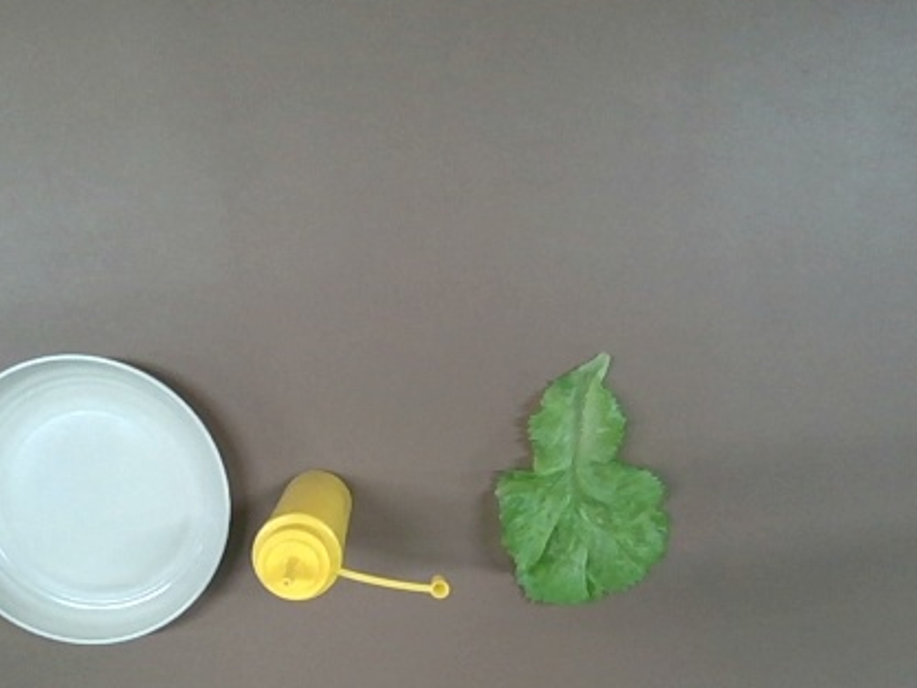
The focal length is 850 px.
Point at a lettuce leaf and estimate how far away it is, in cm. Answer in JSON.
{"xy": [581, 515], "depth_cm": 57.2}
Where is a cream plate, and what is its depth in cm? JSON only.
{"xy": [84, 508], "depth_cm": 58.7}
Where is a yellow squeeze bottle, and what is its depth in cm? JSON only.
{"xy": [297, 548], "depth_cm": 43.6}
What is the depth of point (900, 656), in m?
0.604
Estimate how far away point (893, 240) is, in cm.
55.2
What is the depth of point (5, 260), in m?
0.562
